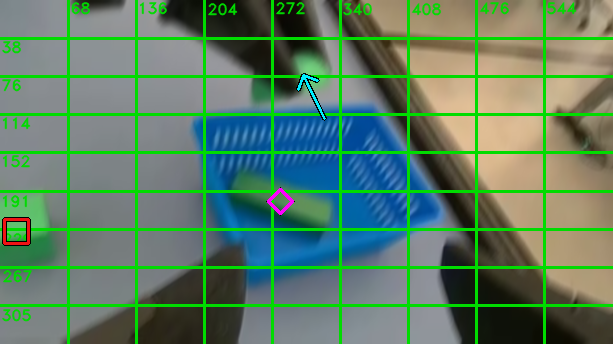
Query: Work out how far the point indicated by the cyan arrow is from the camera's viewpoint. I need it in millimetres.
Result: I'd say 232 millimetres.
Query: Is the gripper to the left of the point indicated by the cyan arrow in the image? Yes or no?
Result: no
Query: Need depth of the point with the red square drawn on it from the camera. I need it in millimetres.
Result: I'd say 221 millimetres.
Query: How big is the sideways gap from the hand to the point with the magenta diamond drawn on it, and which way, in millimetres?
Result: About 27 millimetres to the left, I think.
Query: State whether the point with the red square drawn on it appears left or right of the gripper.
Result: Left.
